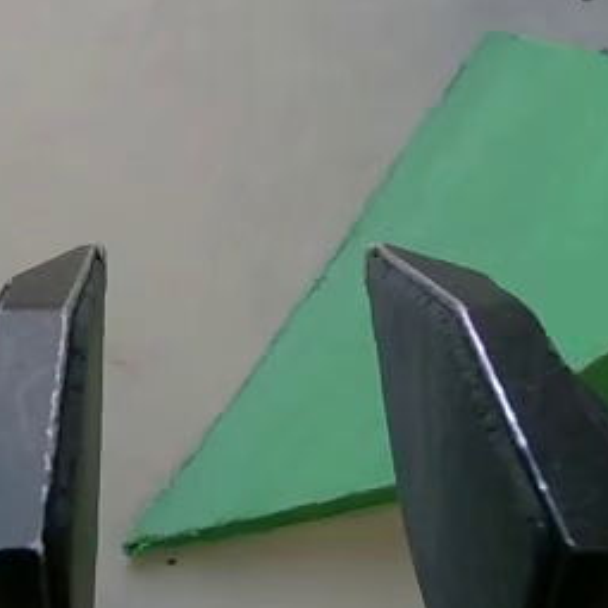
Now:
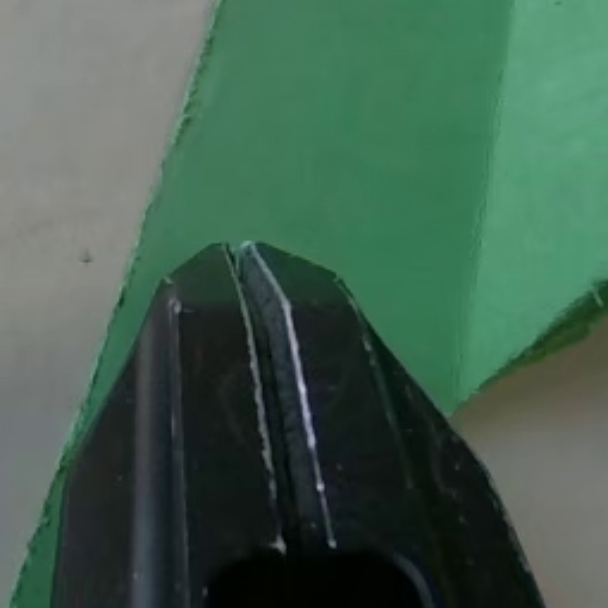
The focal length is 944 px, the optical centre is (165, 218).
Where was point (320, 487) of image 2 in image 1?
on the gripper
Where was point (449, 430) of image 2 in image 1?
on the gripper
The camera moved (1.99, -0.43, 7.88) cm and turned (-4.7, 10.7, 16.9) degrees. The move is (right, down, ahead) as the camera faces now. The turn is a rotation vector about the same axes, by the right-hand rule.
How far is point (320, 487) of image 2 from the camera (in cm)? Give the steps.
Match in image 1: it moves with the camera, so can't triangulate
Estimated depth ≈ 6.1 cm
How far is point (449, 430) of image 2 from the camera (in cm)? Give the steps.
Match in image 1: it moves with the camera, so can't triangulate
Estimated depth ≈ 6.9 cm
